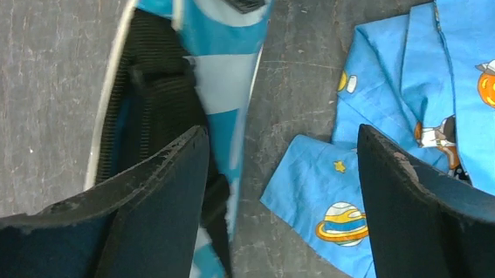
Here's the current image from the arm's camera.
Quick one: fingertip distance to the black webbing strap near <161, 74>?
A: 0.054 m B: 0.028 m
A

